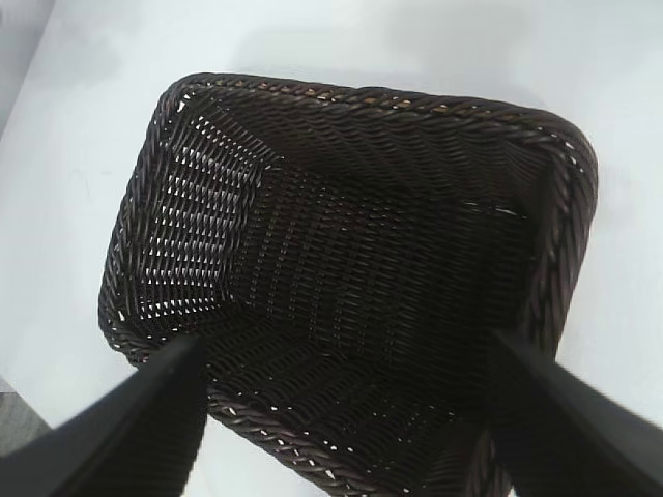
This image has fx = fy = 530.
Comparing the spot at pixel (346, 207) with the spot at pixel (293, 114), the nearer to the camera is the spot at pixel (293, 114).
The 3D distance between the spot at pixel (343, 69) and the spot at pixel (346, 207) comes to 12.0 centimetres.
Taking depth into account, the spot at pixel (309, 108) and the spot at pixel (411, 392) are 18.4 centimetres apart.
